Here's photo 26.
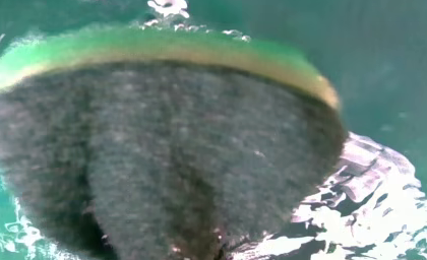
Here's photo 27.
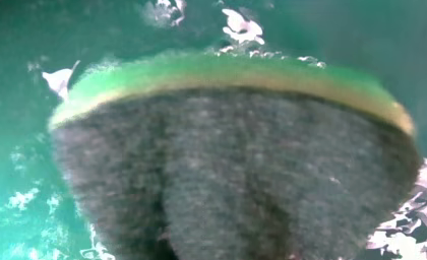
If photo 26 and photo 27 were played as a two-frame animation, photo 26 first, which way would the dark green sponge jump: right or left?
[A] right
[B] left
A
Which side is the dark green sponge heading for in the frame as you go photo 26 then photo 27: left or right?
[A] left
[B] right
B
